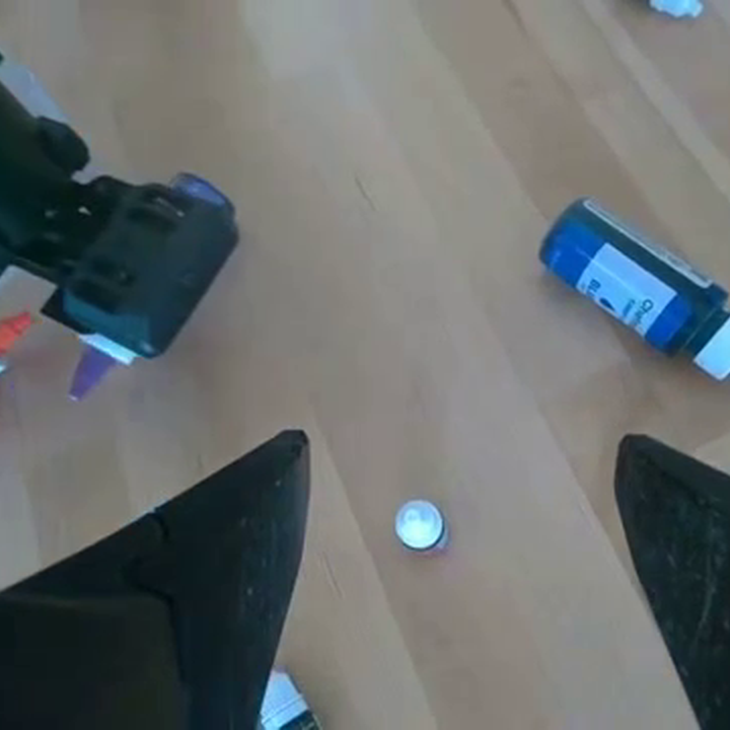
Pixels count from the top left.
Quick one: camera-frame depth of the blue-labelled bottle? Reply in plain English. The photo places the blue-labelled bottle at a depth of 10.6 inches.
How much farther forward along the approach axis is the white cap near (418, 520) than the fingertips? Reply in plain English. The along-axis distance from the fingertips to the white cap near (418, 520) works out to 4.6 inches.
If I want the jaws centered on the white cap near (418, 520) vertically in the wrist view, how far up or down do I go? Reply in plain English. Seen from the wrist camera, the white cap near (418, 520) sits off the gripper axis vertically, at 3.4 inches down.
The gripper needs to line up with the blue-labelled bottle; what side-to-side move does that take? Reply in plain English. To line the gripper up with the blue-labelled bottle, it needs to move 3.7 inches to the right.
